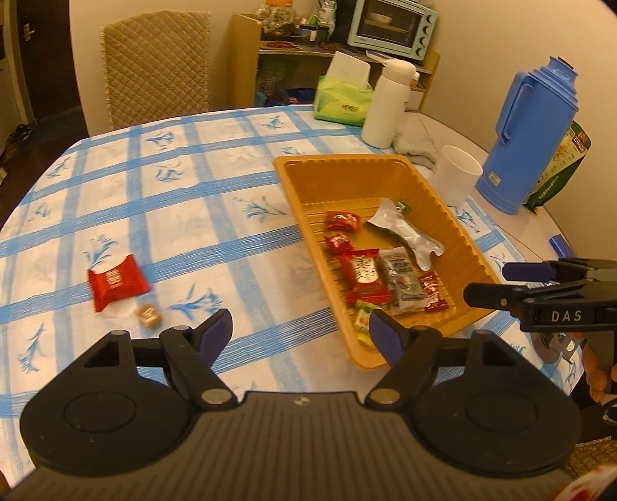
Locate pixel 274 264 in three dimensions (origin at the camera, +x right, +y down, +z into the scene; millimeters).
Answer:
(-31, 23, 335)

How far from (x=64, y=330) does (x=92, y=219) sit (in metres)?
0.17

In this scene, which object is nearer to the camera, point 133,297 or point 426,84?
point 133,297

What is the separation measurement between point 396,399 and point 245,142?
19.95 inches

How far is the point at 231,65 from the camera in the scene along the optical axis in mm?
1098

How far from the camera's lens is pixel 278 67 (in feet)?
4.02

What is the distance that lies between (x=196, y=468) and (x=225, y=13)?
1.42m

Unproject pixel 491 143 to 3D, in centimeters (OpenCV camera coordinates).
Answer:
(82.6, -43.6, 99.8)

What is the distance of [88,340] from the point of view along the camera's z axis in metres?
0.23

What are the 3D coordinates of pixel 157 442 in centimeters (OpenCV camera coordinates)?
(-2.8, 3.9, 4.1)

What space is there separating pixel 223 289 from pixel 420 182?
30.5cm

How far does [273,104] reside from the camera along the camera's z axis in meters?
1.09

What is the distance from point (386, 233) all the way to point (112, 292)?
355 mm

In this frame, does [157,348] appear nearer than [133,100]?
Yes

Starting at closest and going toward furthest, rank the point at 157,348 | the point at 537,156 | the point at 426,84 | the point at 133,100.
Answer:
the point at 157,348 → the point at 537,156 → the point at 133,100 → the point at 426,84

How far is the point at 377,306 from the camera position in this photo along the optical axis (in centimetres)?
30.1

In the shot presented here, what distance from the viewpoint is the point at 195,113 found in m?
1.06

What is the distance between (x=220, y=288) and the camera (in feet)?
0.99

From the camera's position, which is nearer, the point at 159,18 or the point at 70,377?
the point at 70,377

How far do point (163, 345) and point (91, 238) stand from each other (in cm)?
32.9

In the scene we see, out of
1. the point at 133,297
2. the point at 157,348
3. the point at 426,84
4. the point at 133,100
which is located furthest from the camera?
the point at 426,84

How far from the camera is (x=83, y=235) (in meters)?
0.31

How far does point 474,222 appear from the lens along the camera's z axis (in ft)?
1.50
